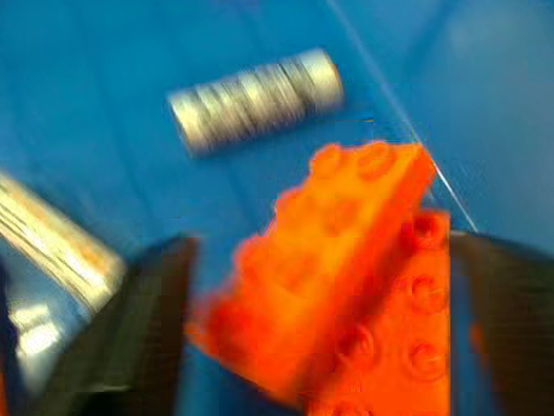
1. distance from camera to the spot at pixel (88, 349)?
approx. 64 millimeters
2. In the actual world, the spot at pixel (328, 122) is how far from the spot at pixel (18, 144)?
approx. 89 millimeters
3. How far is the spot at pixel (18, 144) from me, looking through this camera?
approx. 130 millimeters
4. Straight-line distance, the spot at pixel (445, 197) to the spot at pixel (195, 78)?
approx. 81 millimeters
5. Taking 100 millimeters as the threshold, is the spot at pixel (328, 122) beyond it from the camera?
yes
